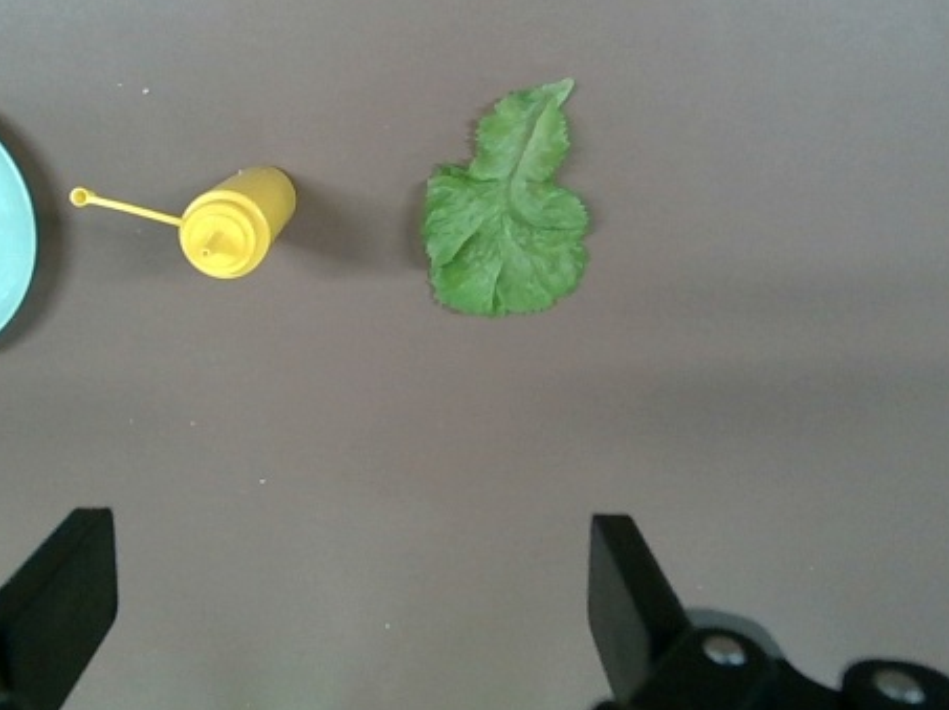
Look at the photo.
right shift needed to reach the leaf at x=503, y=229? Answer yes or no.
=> yes
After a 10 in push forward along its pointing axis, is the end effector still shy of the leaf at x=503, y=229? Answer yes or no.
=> yes
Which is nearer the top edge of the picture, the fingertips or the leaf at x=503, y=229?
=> the leaf at x=503, y=229
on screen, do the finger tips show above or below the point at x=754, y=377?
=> below
